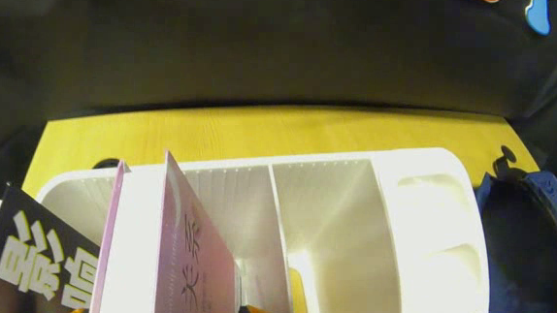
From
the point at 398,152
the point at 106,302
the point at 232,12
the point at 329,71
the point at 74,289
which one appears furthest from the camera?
the point at 329,71

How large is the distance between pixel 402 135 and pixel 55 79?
582mm

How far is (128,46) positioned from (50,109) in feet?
0.64

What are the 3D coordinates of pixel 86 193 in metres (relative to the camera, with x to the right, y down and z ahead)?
(-0.130, 0.028, 0.181)

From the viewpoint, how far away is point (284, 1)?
315 millimetres

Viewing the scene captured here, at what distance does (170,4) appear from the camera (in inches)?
11.34

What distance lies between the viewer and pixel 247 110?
1.683ft

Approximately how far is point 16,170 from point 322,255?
506 mm

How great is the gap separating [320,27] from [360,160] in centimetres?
22.2

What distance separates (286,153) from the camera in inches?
18.27

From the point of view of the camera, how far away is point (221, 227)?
27.4 centimetres

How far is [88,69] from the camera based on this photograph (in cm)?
33.9

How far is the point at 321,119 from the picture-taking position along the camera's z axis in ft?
1.76

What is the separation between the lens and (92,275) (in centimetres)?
15.9

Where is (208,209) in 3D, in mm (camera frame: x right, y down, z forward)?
(-57, 50, 246)

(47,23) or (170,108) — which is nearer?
(47,23)

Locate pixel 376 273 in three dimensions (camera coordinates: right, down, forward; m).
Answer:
(0.086, 0.099, 0.226)

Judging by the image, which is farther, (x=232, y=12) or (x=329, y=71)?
(x=329, y=71)

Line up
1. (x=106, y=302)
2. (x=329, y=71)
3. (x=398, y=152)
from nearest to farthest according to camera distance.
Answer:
(x=106, y=302), (x=398, y=152), (x=329, y=71)

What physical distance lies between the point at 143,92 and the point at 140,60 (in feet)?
0.22

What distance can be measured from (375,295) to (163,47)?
371mm

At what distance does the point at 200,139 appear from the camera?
1.477 ft

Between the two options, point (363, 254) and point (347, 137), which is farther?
point (347, 137)
